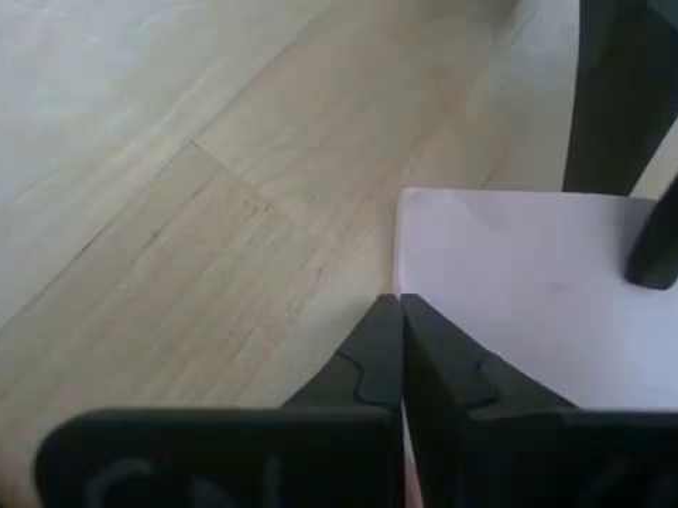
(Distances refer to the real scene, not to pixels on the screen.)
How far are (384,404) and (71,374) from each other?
58mm

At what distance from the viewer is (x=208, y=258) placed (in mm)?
91

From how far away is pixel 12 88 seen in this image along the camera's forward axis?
0.089 metres

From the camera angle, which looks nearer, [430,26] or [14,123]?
[14,123]

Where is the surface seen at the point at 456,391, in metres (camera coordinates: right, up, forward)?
(0.016, -0.019, 0.063)

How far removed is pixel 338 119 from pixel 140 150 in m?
0.042

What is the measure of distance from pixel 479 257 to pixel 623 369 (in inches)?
1.73

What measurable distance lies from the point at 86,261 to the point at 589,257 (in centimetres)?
11.1

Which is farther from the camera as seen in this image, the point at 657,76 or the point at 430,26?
the point at 430,26

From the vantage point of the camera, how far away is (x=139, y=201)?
0.295 ft

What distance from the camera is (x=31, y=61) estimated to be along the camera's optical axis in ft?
0.296

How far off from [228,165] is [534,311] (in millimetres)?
77

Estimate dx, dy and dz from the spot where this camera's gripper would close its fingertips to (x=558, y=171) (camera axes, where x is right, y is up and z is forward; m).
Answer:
(0.042, 0.039, 0.004)

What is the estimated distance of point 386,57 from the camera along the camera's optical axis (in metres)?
0.108

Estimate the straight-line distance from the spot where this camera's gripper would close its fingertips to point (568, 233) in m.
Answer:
0.049

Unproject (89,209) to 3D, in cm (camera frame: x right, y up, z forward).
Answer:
(-4.7, 0.8, 8.8)

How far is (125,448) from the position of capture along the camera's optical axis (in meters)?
0.035

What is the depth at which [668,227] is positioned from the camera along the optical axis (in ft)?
0.309

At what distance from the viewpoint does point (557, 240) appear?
0.110 m

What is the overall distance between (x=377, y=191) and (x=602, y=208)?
59 millimetres

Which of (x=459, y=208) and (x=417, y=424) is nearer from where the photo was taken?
(x=417, y=424)

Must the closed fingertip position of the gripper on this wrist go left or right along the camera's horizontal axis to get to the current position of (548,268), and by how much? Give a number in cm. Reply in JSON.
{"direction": "right", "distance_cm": 3.7}

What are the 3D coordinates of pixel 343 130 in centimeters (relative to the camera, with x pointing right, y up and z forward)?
(0.1, 2.8, 10.2)

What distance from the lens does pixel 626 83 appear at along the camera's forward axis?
92 mm
